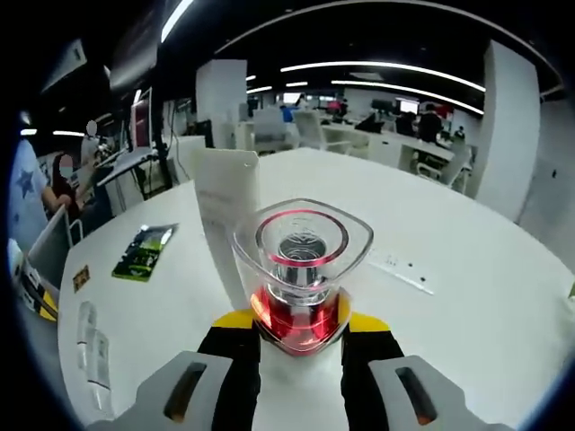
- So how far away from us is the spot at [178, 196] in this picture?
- 47.2 centimetres.
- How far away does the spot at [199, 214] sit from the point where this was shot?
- 38.9 centimetres.
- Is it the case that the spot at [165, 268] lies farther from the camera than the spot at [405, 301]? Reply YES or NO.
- YES.
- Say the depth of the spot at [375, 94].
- 364.4 centimetres.
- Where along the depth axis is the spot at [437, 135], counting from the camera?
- 269.5 centimetres.
